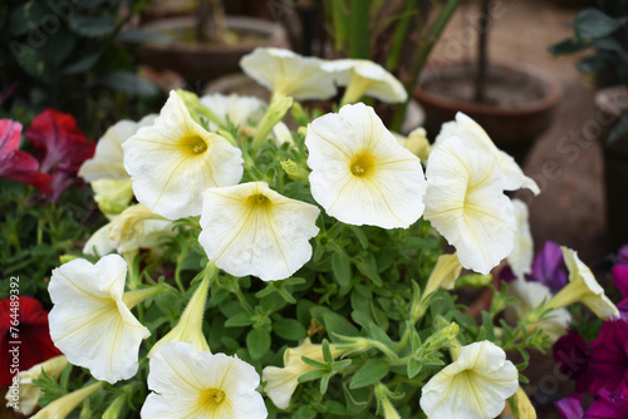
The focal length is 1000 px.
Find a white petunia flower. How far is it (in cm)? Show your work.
Position in the image: (469, 203)
Opposite edges: (445, 139), (492, 266)
Apparent span = √((492 - 445)² + (266 - 139)²) = 135 px
True span ≈ 8.4 cm
Depth = focal length × true span / apparent span = 1000 × 8.4 / 135 = 62.2 cm
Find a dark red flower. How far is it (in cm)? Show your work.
Position in the image: (59, 147)
Opposite edges: (49, 108), (69, 185)
Apparent span = √((69 - 49)² + (185 - 108)²) = 80 px
True span ≈ 6.2 cm
Depth = focal length × true span / apparent span = 1000 × 6.2 / 80 = 77.5 cm
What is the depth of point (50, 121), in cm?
78.0
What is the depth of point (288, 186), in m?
0.654
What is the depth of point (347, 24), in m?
1.052
